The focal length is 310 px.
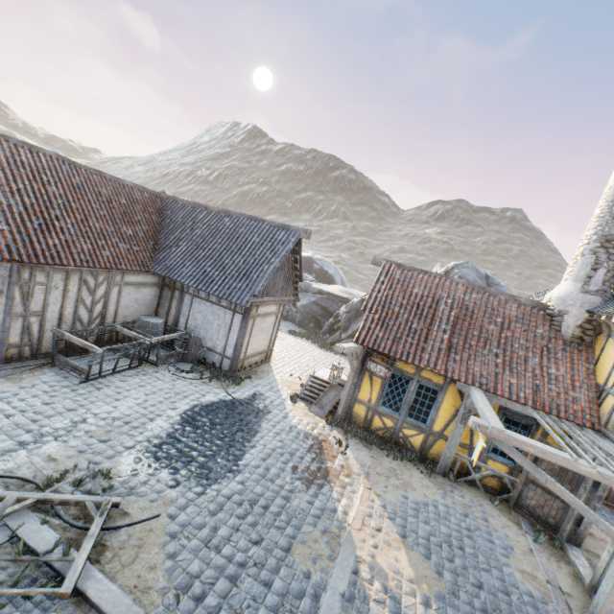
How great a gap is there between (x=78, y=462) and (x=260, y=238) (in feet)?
28.7

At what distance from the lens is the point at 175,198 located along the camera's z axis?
14078 mm

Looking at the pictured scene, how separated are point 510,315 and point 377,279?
4446 mm

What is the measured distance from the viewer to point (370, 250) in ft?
251

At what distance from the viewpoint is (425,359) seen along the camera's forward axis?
9.16 meters

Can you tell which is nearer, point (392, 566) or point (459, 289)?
point (392, 566)

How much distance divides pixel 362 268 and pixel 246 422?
57737 millimetres

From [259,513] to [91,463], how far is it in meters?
3.49

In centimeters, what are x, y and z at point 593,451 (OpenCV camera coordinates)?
(587, 296, 629)

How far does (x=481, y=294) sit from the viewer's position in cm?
1054

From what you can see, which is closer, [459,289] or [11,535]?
[11,535]

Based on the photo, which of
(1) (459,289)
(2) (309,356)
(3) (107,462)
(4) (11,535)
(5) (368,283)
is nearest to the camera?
(4) (11,535)

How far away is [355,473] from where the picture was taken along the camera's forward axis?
8.16 metres

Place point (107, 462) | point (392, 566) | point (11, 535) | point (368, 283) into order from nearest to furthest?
point (11, 535) < point (392, 566) < point (107, 462) < point (368, 283)

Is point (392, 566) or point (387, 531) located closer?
point (392, 566)

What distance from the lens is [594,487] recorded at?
739 centimetres

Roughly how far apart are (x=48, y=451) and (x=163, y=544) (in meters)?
3.18

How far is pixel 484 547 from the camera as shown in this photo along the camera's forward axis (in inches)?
272

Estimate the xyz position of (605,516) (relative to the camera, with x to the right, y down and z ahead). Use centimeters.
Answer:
(932, 654, 958)

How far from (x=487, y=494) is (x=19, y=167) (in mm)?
16645

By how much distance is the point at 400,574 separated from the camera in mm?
5684

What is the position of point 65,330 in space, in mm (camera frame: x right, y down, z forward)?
(-7172, 699, 9125)

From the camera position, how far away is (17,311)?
8234mm
